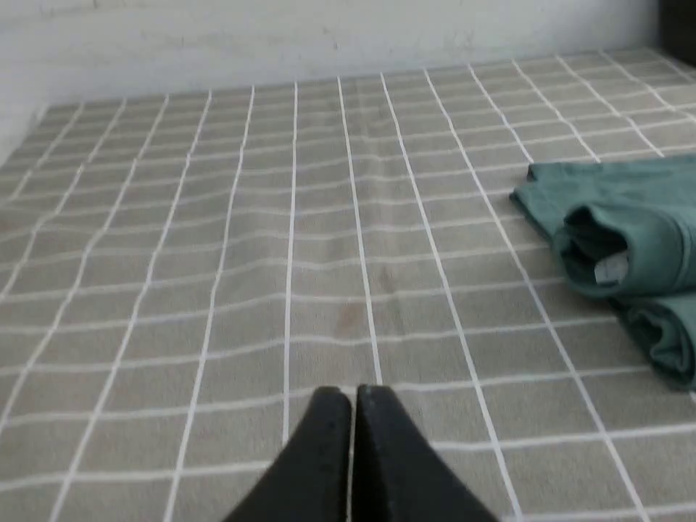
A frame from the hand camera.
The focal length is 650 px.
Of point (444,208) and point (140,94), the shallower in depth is point (444,208).
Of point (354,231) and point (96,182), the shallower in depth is point (354,231).
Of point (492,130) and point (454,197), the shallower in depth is point (454,197).
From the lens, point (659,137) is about 53.1 cm away.
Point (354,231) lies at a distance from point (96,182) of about 24.9 cm.
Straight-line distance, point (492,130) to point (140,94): 41.2 cm.
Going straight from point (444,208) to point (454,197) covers 1.8 cm.
